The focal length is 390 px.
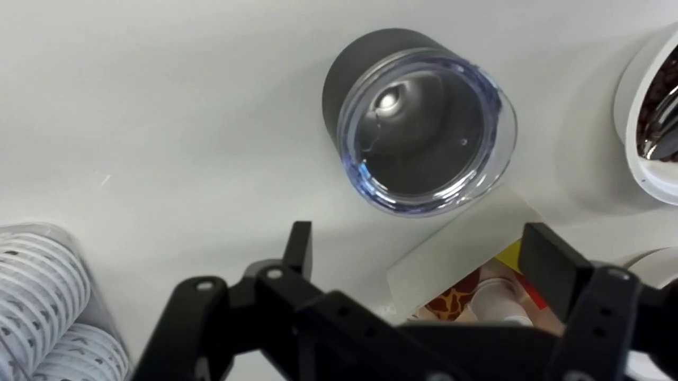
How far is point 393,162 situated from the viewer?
0.703 ft

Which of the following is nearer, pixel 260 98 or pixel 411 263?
pixel 260 98

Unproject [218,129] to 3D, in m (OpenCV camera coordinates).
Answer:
(-0.090, -0.046, 0.285)

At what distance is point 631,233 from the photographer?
364 millimetres

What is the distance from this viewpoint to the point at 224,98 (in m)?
0.277

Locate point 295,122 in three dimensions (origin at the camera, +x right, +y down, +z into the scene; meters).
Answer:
(-0.034, -0.051, 0.289)

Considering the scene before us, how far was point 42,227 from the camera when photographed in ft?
0.987

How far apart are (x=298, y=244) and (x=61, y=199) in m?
0.256

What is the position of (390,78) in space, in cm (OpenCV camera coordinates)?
(2.2, -5.1, 17.4)

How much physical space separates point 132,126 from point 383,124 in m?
0.180

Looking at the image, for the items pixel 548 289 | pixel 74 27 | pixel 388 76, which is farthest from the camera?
pixel 74 27

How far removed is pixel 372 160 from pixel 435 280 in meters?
0.151

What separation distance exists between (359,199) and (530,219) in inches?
5.11

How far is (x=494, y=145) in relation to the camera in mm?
190

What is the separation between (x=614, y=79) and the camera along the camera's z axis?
0.298m

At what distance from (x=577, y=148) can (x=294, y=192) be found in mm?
236

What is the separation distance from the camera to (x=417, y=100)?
0.889 feet

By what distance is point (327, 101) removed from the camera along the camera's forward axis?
10.04 inches

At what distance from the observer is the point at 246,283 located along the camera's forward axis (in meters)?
0.119

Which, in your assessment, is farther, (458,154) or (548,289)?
(458,154)

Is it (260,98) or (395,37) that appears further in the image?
(260,98)

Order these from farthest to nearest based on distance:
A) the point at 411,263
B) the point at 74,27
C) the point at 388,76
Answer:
1. the point at 411,263
2. the point at 74,27
3. the point at 388,76
